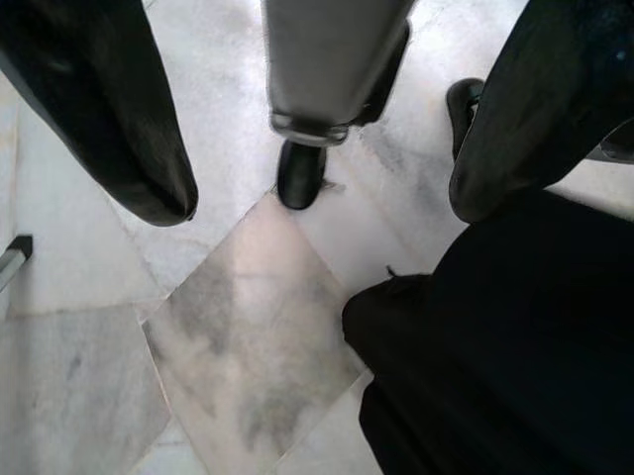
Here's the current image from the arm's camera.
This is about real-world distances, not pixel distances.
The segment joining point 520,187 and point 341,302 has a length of 56.2 cm.
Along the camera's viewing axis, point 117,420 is 61.7 cm out.
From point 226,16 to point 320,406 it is 63.4 cm.
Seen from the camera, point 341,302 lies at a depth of 63.0 cm.
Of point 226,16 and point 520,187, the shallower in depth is point 520,187.
